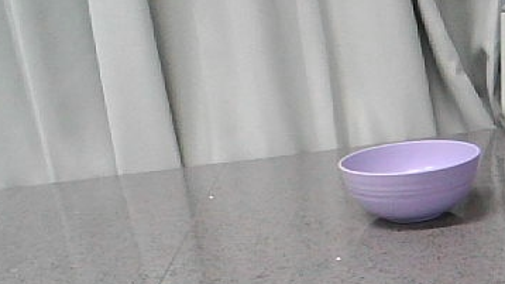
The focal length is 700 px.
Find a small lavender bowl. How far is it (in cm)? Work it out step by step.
Pixel: (405, 182)
Edge pixels: (349, 190), (476, 172)
Size in pixels = sqrt((476 - 349)^2 + (190 - 172)^2) = 128 px
Real size ≈ 11.6 cm
Distance from the camera = focal length * real size / size in pixels = 700 * 11.6 / 128 = 63.4 cm
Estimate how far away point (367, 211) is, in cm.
71.8
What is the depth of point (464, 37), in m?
1.041
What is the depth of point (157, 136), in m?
1.032
